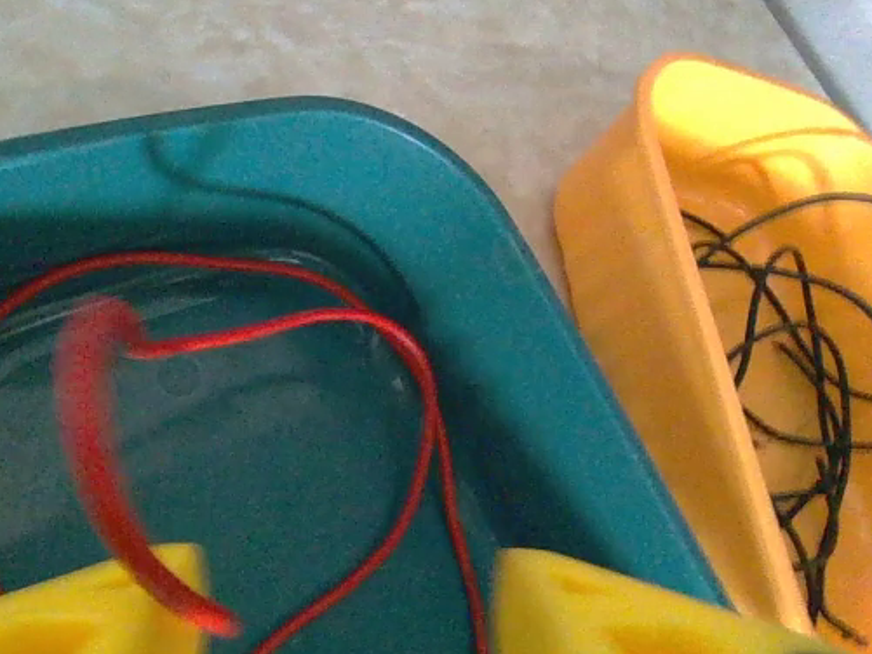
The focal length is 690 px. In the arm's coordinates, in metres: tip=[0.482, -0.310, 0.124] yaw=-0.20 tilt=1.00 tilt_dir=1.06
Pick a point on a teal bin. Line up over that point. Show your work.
Teal bin: pixel (268, 449)
Going straight down, the gripper lands at: (178, 625)
Offset right in the image ≈ 0.020 m
Offset up in the image ≈ 0.049 m
Image right, in the arm's axes = (cos(yaw), sin(yaw)) = (cos(-0.20), sin(-0.20)) = (0.980, -0.199)
Image up, in the arm's axes = (-sin(yaw), cos(yaw)) = (0.199, 0.980)
Move = offset right × image right + offset up × image up = 0.020 × (0.980, -0.199) + 0.049 × (0.199, 0.980) = (0.029, 0.044) m
Goal = tip + move = (0.482, -0.310) + (0.029, 0.044) = (0.511, -0.266) m
Length of the move = √(0.029² + 0.044²) = 0.053 m
Lined up to begin with (within 0.02 m)? 0.053 ≥ 0.02, so no
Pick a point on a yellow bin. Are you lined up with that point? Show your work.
Yellow bin: pixel (721, 143)
Going straight down, the gripper lands at: (178, 625)
Offset right in the image ≈ 0.211 m
Offset up in the image ≈ 0.207 m
Image right, in the arm's axes = (cos(yaw), sin(yaw)) = (cos(-0.20), sin(-0.20)) = (0.980, -0.199)
Image up, in the arm's axes = (-sin(yaw), cos(yaw)) = (0.199, 0.980)
Move = offset right × image right + offset up × image up = 0.211 × (0.980, -0.199) + 0.207 × (0.199, 0.980) = (0.248, 0.161) m
Goal = tip + move = (0.482, -0.310) + (0.248, 0.161) = (0.730, -0.149) m
Length of the move = √(0.248² + 0.161²) = 0.296 m
Lined up (within 0.02 m)? 0.296 ≥ 0.02, so no
